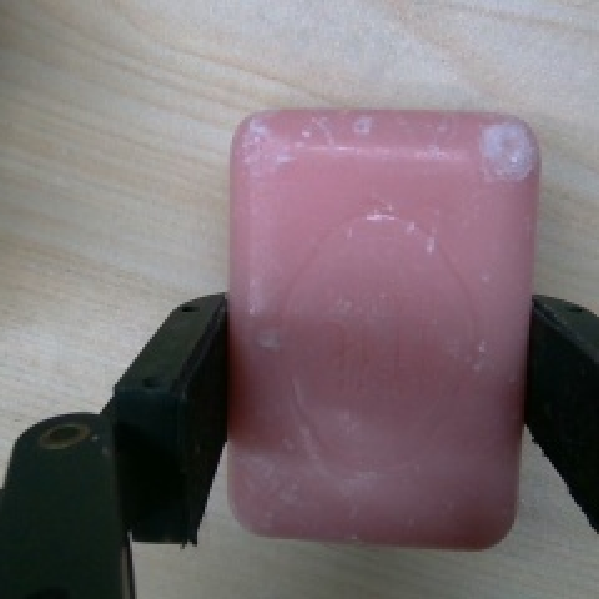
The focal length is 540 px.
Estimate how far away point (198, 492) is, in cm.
7.5
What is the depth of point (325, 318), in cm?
8.0
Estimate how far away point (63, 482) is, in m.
0.06
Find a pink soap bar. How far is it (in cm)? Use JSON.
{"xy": [375, 325], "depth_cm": 8.0}
